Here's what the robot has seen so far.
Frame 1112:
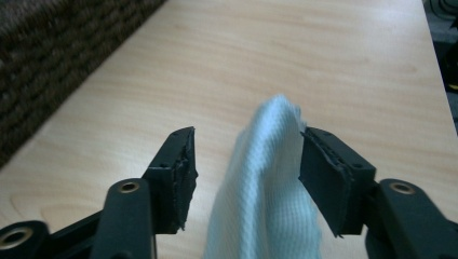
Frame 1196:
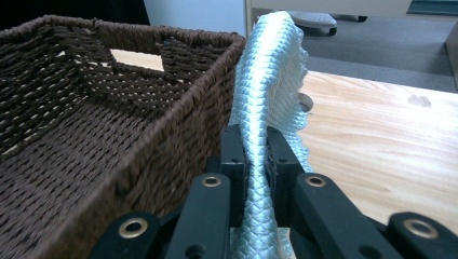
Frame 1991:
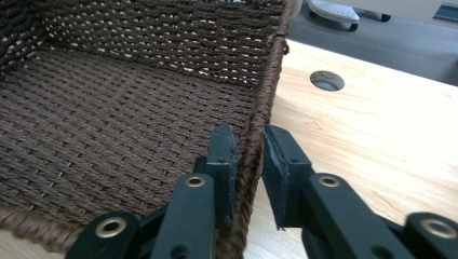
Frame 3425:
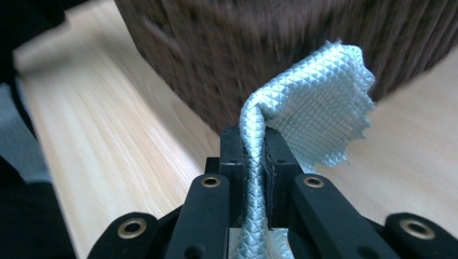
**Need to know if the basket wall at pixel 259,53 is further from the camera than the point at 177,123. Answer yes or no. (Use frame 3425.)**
No.

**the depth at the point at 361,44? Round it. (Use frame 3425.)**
It's roughly 13cm from the lens.

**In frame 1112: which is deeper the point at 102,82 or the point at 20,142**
The point at 102,82, I'd say.

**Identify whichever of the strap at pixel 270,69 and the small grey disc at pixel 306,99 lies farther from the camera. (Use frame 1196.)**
The small grey disc, it's more distant.

